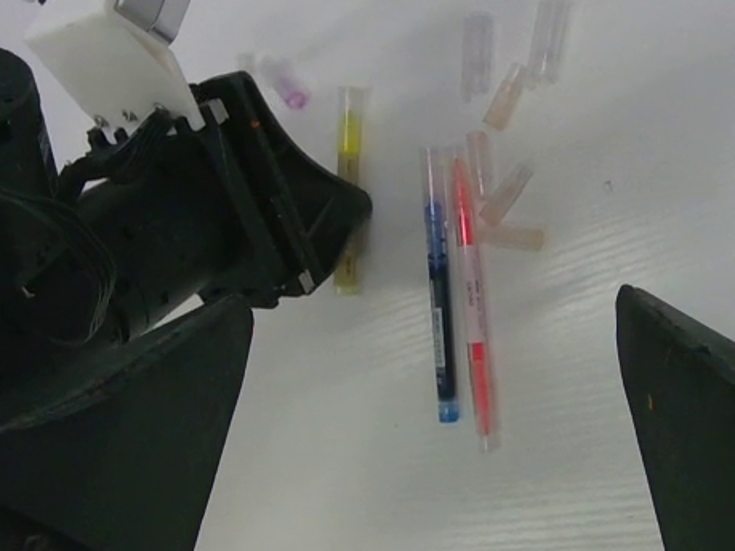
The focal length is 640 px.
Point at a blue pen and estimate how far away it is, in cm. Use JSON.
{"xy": [434, 172], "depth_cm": 33.5}
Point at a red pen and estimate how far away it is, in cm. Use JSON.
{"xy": [473, 285], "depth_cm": 31.3}
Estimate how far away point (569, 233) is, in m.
0.297
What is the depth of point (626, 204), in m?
0.284
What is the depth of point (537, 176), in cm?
30.6
